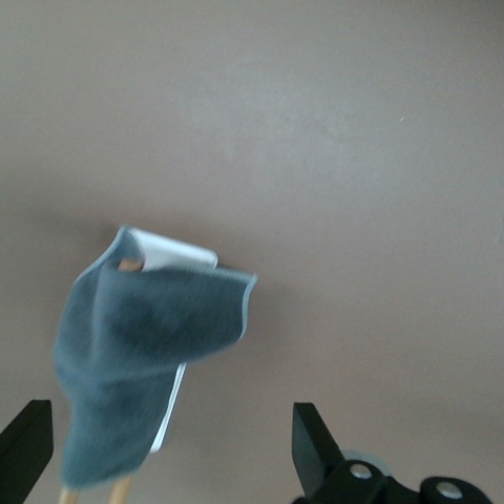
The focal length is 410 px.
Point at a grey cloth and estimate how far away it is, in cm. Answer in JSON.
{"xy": [131, 326], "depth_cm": 29.4}
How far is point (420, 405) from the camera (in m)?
0.452
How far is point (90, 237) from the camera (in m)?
0.420
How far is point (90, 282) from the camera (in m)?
0.324
